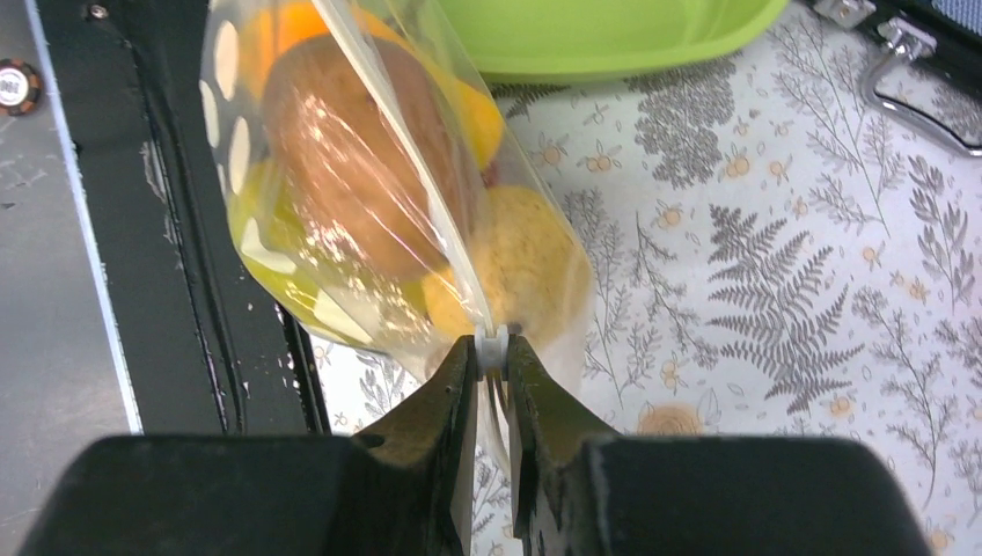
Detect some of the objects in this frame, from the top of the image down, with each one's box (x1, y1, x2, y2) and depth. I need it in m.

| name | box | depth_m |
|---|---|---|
| green plastic bowl | [440, 0, 789, 83] | 0.347 |
| black case | [37, 0, 329, 436] | 0.358 |
| yellow fruit | [237, 1, 505, 168] | 0.183 |
| brown potato | [263, 36, 481, 281] | 0.163 |
| yellow fruit | [227, 160, 425, 348] | 0.187 |
| yellow fruit | [423, 185, 592, 349] | 0.175 |

